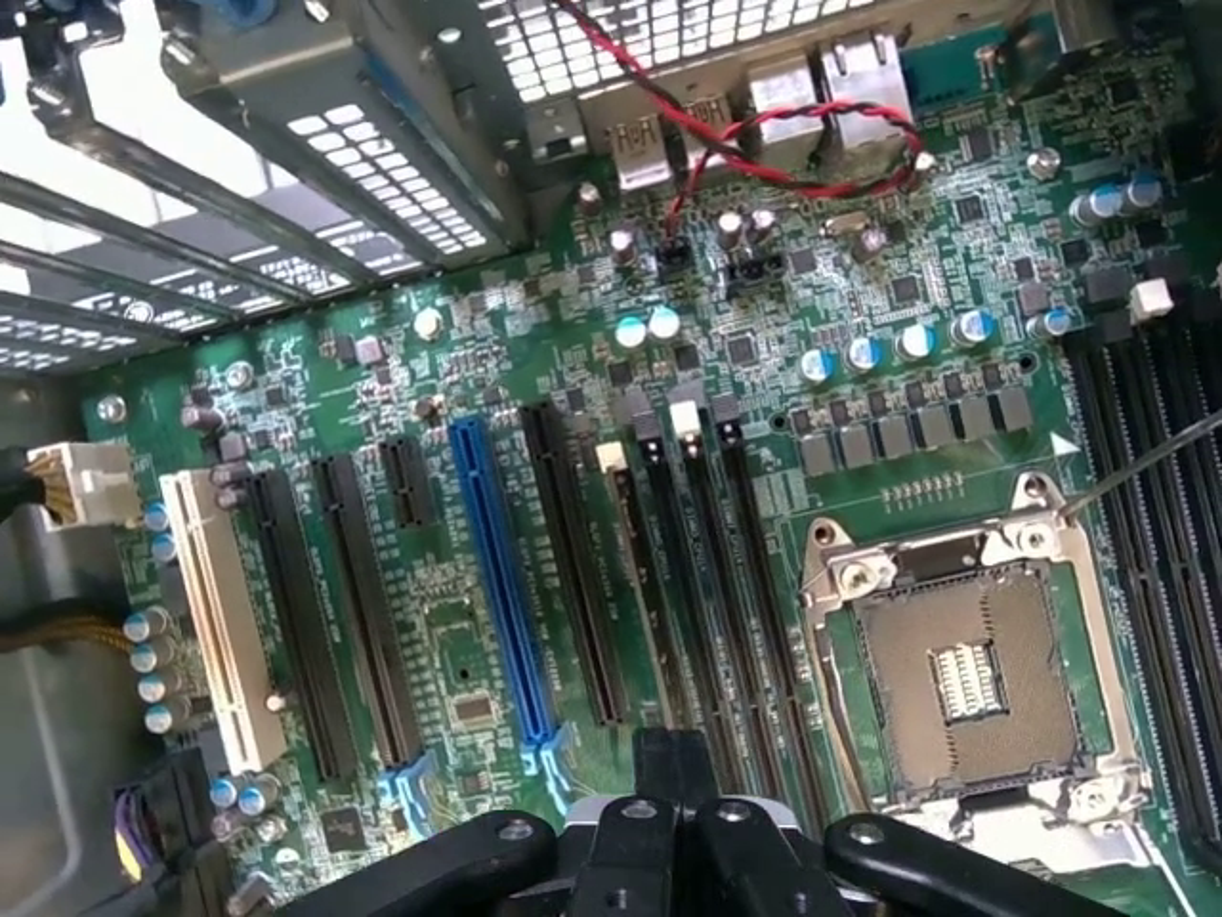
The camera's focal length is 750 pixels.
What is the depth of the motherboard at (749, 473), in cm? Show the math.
Real size ≈ 29.4 cm
Edges: (138, 473), (1188, 473)
Apparent size = 1188 - 138 = 1050 px
Depth = focal length · real size / apparent size = 750 · 29.4 / 1050 = 21.0 cm
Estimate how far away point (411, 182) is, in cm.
15.0
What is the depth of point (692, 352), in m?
0.207
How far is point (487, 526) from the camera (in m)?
0.206
